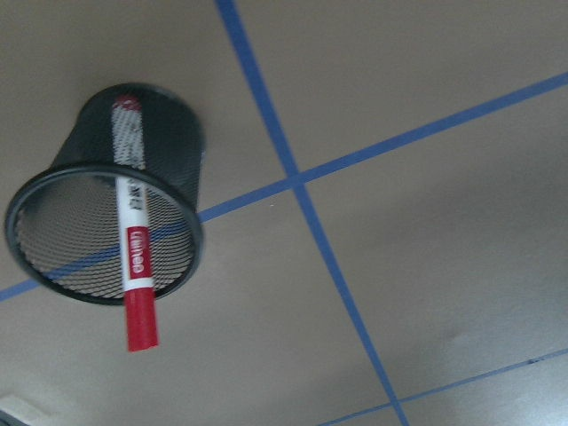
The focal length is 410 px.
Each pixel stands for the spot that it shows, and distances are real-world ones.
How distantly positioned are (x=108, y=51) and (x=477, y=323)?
1.484 ft

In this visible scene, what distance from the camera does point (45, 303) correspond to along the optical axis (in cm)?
36.0

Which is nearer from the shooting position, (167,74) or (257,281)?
(167,74)

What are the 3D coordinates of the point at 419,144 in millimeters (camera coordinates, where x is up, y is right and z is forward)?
(54, 104, 318)

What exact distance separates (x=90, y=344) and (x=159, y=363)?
2.87 inches

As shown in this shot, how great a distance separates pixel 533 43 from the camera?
0.281 m

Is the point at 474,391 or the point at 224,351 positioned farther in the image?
the point at 474,391

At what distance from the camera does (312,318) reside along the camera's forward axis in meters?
0.424

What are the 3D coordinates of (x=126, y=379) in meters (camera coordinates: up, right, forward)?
(-0.176, -0.169, 0.441)

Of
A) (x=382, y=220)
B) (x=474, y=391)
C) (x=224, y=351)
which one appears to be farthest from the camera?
(x=474, y=391)

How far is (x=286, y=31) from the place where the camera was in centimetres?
25.4

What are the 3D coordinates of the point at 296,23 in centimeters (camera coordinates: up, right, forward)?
(11.7, 0.8, 25.2)

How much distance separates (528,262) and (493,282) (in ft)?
0.128

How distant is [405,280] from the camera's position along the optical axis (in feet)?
1.346

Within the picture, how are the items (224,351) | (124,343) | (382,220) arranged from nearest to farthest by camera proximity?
(382,220), (124,343), (224,351)

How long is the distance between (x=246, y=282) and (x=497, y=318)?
0.296m

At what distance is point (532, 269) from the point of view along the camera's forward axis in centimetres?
42.7

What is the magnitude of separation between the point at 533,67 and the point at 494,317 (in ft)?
0.946

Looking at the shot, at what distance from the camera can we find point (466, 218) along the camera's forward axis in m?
0.372

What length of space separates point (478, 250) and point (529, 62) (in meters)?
0.181

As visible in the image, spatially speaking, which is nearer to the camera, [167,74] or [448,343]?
[167,74]

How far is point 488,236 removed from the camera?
1.280ft

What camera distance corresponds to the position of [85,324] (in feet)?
1.253
